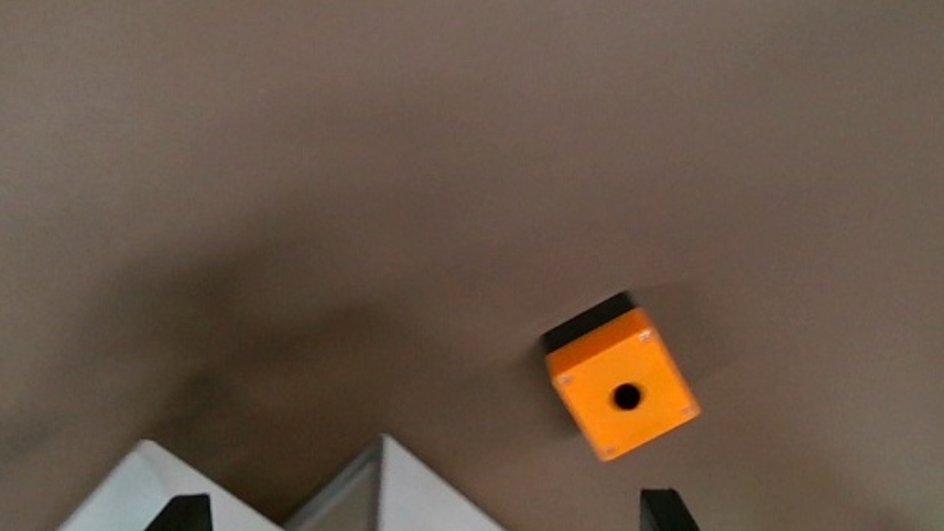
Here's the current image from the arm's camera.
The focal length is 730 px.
gap between jaw tips and the box at x=622, y=391? Roughly is fine. Answer: ~35 cm.
